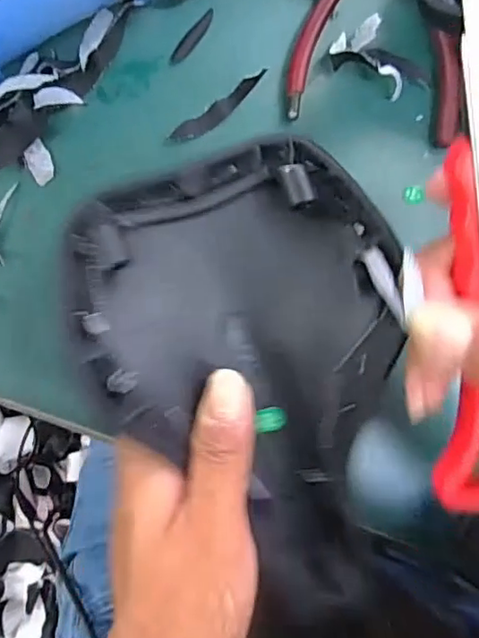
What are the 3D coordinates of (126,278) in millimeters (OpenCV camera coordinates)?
(-46, -17, 222)

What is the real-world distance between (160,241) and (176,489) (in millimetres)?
94

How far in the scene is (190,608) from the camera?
20.2 cm

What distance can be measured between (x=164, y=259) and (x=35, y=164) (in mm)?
97

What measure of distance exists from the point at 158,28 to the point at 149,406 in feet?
0.626

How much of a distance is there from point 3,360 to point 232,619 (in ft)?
0.507

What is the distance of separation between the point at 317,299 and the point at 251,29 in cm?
14.7

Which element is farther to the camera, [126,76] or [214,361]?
[126,76]

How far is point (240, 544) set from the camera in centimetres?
21.2

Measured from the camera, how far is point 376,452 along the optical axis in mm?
304

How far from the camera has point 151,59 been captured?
0.271 m

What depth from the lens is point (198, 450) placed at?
8.60 inches

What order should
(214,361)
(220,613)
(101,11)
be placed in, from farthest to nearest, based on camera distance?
(101,11)
(214,361)
(220,613)

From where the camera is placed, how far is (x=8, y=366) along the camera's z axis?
0.276 m

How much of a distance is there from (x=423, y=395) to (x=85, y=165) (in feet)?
0.605

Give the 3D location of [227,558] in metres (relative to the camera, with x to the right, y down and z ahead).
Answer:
(-0.006, 0.079, 0.207)

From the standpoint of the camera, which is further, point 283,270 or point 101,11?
point 101,11

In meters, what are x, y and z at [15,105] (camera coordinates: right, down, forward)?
(-0.109, -0.104, 0.251)

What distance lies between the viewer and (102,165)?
0.895 feet

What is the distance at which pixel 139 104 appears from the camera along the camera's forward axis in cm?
27.2

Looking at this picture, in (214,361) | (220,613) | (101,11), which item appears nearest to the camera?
(220,613)

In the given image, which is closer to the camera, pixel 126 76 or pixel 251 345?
pixel 251 345

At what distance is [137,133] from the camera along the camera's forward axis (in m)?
0.272
